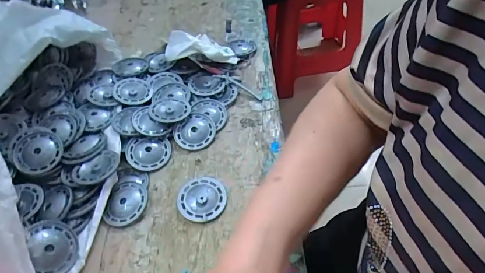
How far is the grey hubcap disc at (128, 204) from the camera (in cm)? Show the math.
Edges: (134, 182), (118, 227)
Actual size ≈ 5.7 cm
Size in pixels = √((134 - 118)² + (227 - 182)²) = 48 px
Focal length ≈ 340 px
Depth = focal length · actual size / size in pixels = 340 · 5.7 / 48 = 40.4 cm
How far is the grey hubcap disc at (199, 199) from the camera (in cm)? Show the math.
Edges: (176, 199), (227, 199)
Actual size ≈ 6.0 cm
Size in pixels = 227 - 176 = 51 px
Depth = focal length · actual size / size in pixels = 340 · 6.0 / 51 = 40.0 cm
